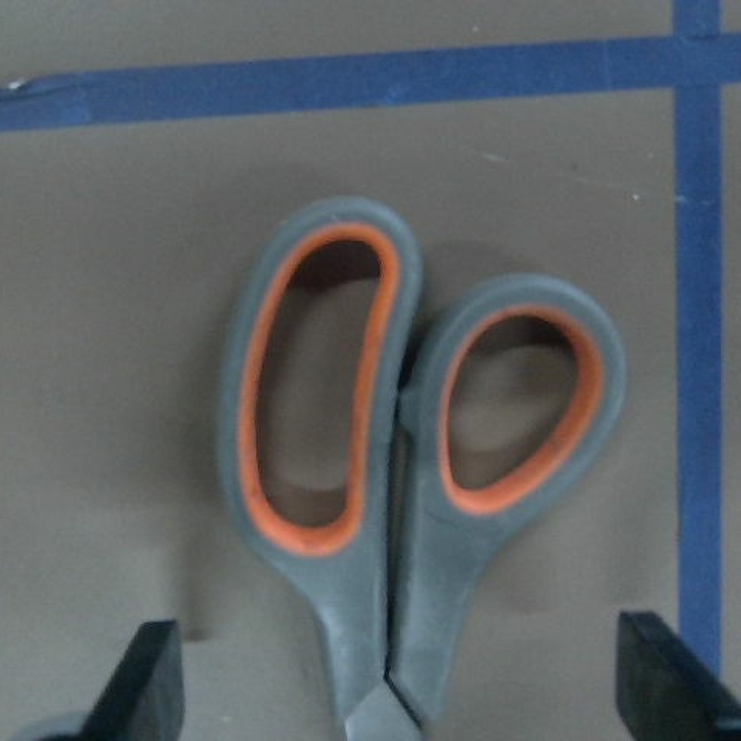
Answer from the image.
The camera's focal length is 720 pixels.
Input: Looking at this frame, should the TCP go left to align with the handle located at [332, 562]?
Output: yes
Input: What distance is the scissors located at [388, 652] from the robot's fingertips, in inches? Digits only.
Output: 0.5
